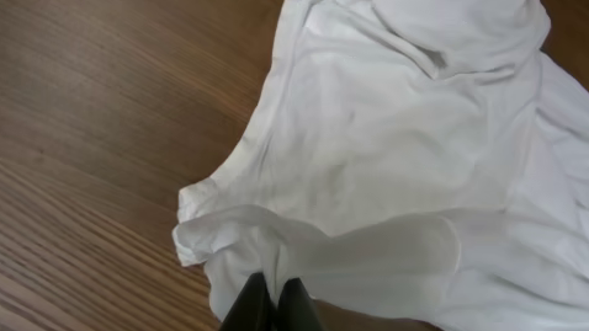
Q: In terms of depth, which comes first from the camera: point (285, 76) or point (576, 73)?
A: Point (285, 76)
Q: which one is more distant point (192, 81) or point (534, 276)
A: Point (534, 276)
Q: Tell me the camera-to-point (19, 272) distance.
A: Approximately 29.9 cm
